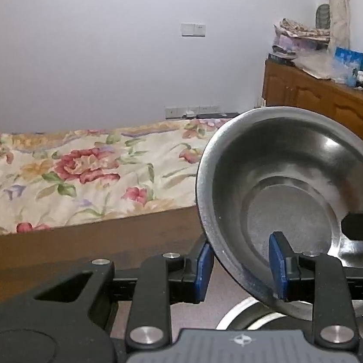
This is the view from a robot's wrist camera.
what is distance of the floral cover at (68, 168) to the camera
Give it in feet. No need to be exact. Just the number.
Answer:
4
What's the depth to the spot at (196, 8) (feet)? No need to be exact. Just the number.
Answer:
6
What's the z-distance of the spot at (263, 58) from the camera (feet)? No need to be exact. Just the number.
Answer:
7
